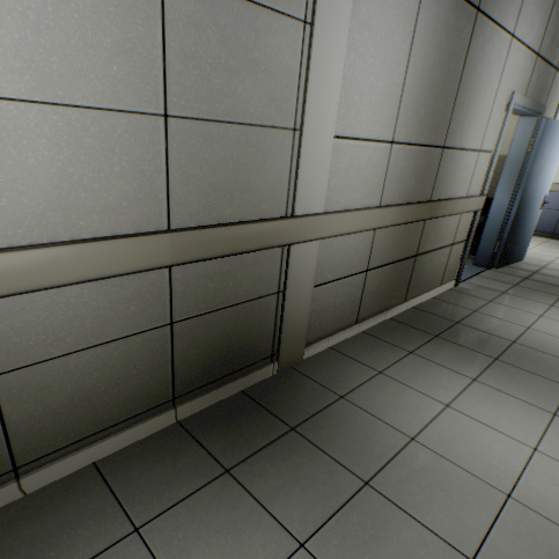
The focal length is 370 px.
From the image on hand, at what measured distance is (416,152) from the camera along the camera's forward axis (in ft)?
10.7

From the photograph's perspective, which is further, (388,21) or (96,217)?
(388,21)

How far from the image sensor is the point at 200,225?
187cm

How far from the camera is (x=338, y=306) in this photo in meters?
3.11

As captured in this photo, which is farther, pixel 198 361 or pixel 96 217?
pixel 198 361

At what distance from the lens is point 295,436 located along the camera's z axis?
209cm

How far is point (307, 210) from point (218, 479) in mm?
1646

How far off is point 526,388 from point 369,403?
128cm

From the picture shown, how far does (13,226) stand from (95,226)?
0.96ft

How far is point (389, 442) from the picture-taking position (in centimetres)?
214

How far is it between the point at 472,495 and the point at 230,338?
59.4 inches

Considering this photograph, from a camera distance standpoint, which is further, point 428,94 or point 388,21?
point 428,94

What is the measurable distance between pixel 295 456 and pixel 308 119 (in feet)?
6.13

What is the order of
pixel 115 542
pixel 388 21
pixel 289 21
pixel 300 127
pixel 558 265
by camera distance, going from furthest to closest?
pixel 558 265
pixel 388 21
pixel 300 127
pixel 289 21
pixel 115 542

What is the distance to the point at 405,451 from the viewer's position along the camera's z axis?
2085 millimetres

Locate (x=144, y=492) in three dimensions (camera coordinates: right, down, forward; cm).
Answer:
(-64, 101, 162)

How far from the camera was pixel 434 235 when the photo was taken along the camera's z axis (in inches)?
162

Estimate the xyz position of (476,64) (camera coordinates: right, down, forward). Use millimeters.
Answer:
(1684, -1845, 3566)

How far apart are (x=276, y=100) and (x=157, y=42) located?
0.69 metres

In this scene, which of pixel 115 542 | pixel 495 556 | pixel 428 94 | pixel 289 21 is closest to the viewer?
pixel 115 542

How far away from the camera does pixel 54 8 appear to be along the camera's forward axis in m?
1.22

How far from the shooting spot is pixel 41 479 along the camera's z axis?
1564 mm

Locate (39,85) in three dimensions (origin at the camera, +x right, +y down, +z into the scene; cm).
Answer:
(-81, -65, 124)
